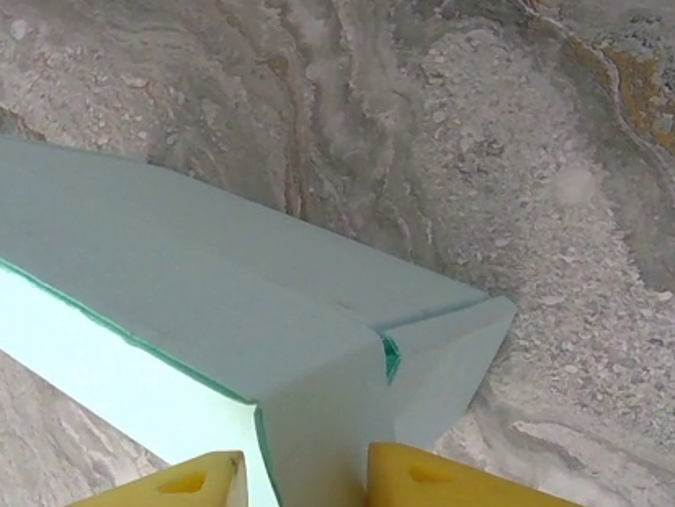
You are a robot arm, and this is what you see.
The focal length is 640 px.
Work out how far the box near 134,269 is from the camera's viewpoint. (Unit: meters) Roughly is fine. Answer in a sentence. The camera is separated from the box near 134,269 by 0.11 m.
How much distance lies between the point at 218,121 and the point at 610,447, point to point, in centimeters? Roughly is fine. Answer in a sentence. distance from the point at 218,121 to the point at 610,447 is roughly 17 cm
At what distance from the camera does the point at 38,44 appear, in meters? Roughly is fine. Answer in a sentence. In camera coordinates, the point at 38,44 has a depth of 0.29 m.
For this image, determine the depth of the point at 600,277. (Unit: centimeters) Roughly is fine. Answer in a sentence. From the viewpoint of this photo, the point at 600,277 is 19 cm away.
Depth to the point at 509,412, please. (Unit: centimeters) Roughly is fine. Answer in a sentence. The point at 509,412 is at a depth of 20 cm.
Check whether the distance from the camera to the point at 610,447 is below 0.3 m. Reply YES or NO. YES.
